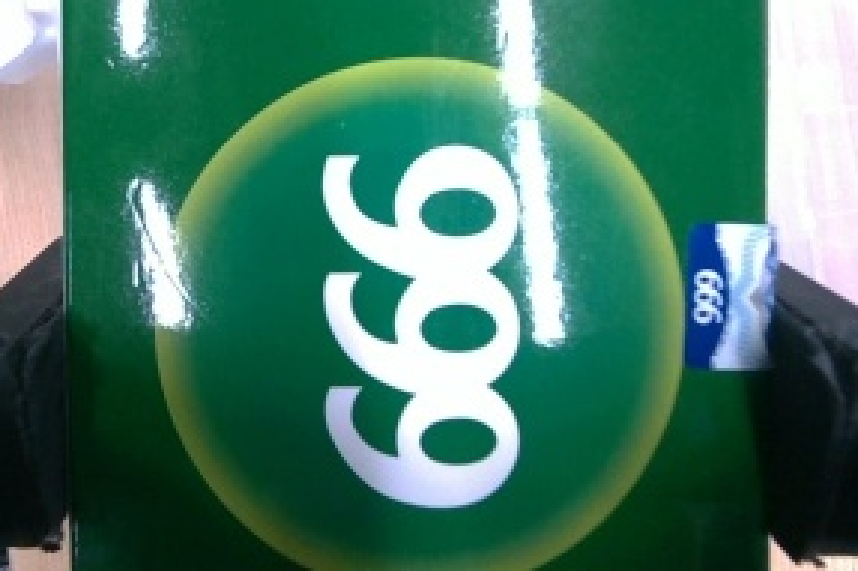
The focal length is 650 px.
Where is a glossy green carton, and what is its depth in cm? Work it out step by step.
Pixel: (417, 103)
Opposite edges: (70, 239), (686, 239)
Size in pixels = 686 - 70 = 616 px
Real size ≈ 6.6 cm
Depth = focal length × real size / size in pixels = 650 × 6.6 / 616 = 7.0 cm
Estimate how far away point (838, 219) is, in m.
0.294
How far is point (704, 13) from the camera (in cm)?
6.8
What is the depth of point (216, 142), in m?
0.068
